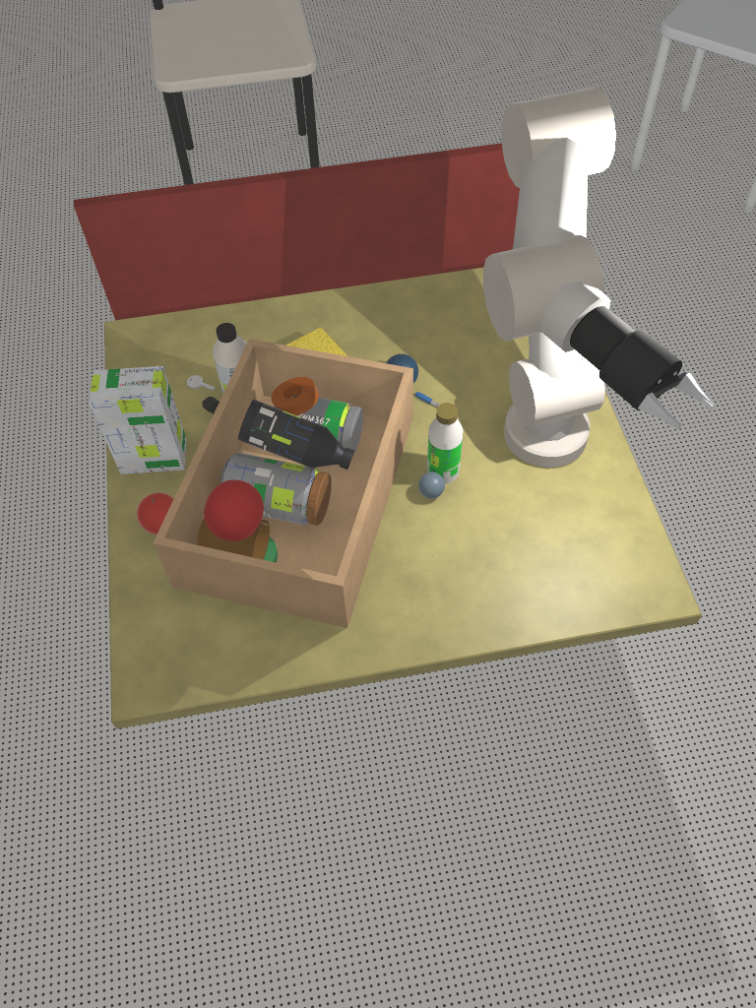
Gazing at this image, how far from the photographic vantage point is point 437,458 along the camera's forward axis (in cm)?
131.6

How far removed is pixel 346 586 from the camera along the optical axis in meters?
1.16

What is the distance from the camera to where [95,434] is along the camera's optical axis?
2.32 m

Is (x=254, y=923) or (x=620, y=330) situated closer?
(x=620, y=330)

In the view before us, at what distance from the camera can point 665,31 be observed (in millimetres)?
2499

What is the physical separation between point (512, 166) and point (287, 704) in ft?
3.95

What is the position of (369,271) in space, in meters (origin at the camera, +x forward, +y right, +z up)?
(1.766, -0.016, 0.459)

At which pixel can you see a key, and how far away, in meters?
(198,383), 1.485 meters

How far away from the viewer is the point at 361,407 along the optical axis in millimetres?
1426

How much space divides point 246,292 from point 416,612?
822 millimetres

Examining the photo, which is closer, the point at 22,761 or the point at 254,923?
the point at 254,923

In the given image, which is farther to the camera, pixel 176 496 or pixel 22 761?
pixel 22 761

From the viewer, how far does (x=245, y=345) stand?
139.9 centimetres

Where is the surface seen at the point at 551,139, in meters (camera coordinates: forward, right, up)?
(1.054, 0.204, 0.429)

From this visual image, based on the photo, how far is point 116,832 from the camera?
69.25 inches

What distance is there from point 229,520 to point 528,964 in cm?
103.4

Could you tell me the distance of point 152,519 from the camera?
50.49 inches

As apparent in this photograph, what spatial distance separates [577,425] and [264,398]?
50.3 centimetres

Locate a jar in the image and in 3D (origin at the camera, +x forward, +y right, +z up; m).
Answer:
(283, 487), at (1.266, -0.134, 0.023)
